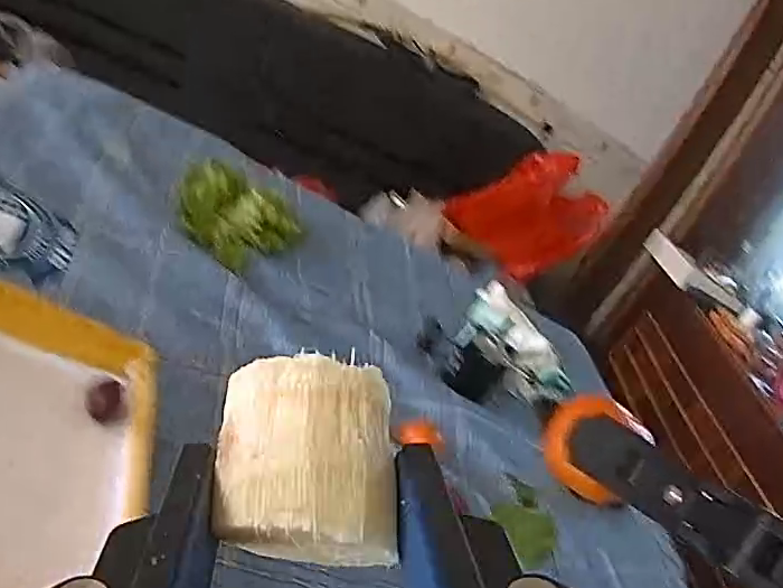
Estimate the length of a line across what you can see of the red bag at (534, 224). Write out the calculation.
Actual size ≈ 23.3 cm
Opposite edges: (507, 173), (556, 265)
Apparent size = √((556 − 507)² + (265 − 173)²) = 104 px
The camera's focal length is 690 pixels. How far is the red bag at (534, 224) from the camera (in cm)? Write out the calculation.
Depth = focal length × actual size / apparent size = 690 × 23.3 / 104 = 154.6 cm
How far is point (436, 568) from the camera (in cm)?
8.3
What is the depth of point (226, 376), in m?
0.532
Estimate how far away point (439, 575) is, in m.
0.082
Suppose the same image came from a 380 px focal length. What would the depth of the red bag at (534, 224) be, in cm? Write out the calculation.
Depth = focal length × actual size / apparent size = 380 × 23.3 / 104 = 85.1 cm
